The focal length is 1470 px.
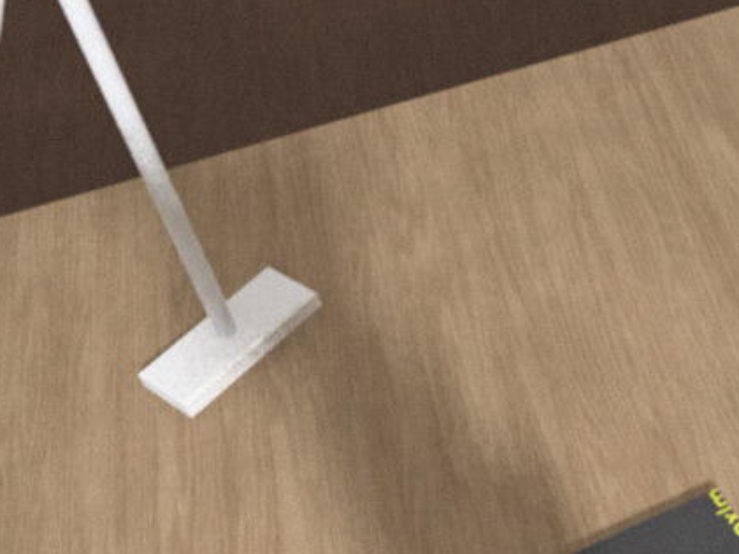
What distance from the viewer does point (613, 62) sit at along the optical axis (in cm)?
110.7

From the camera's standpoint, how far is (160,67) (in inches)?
112.68

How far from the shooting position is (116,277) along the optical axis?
1071 millimetres

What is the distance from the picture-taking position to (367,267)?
100.7cm

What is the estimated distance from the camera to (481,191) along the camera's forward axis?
1035mm

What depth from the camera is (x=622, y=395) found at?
2.831 ft

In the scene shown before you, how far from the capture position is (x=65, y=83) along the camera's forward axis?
291.0cm
